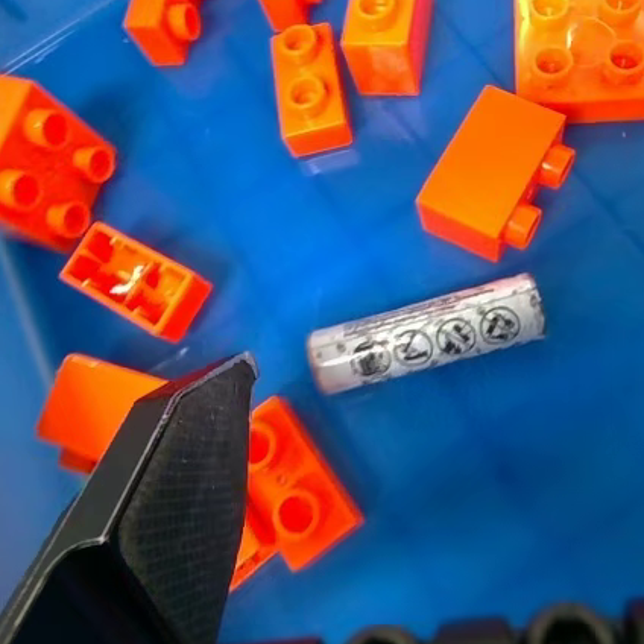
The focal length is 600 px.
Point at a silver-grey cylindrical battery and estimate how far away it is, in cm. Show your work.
Position in the image: (426, 331)
Edges: (310, 366), (542, 303)
Size in the image = sqrt((542 - 310)^2 + (366 - 303)^2) = 240 px
True size: about 5.0 cm
Distance = focal length * true size / size in the image = 600 * 5.0 / 240 = 12.5 cm
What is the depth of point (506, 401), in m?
0.125
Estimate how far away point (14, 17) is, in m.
0.168
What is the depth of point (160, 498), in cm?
6.9
